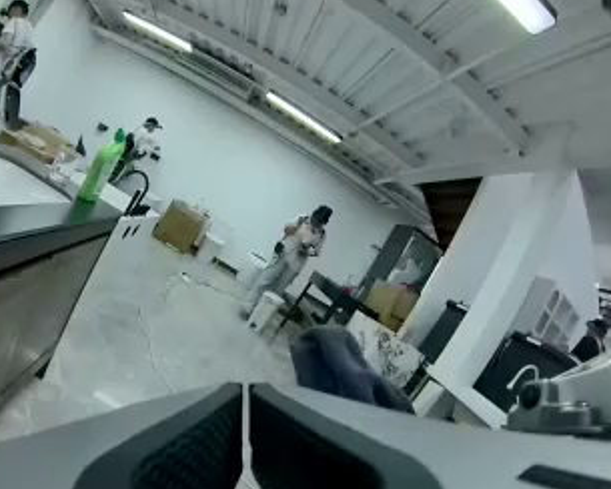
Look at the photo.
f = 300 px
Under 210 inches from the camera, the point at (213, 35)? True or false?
True

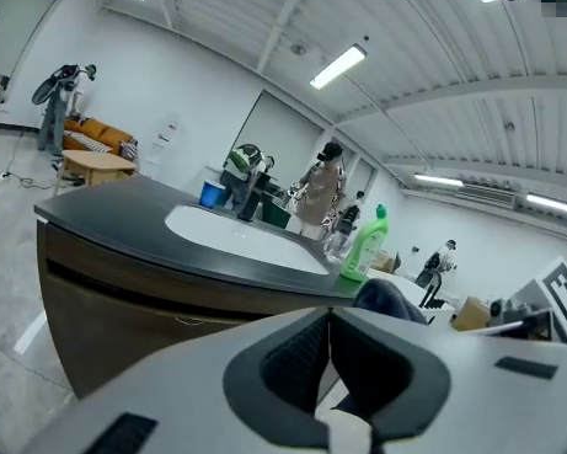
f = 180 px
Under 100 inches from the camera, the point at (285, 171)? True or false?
False

